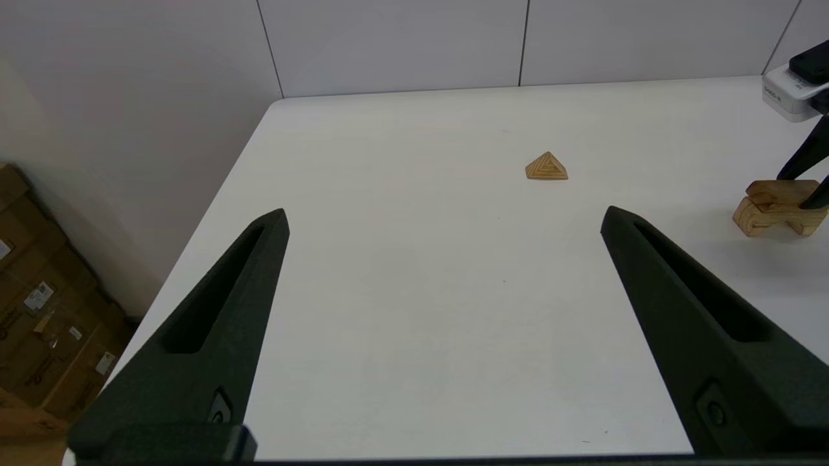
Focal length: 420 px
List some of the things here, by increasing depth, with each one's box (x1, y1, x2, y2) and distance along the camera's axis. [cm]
wooden triangle block: [525, 151, 568, 180], 49.4 cm
brown cardboard box: [0, 223, 65, 309], 88.8 cm
brown cardboard box: [0, 196, 48, 269], 89.1 cm
brown cardboard box: [0, 307, 99, 406], 94.5 cm
brown cardboard box: [0, 247, 95, 364], 99.6 cm
brown cardboard box: [43, 326, 125, 421], 109.3 cm

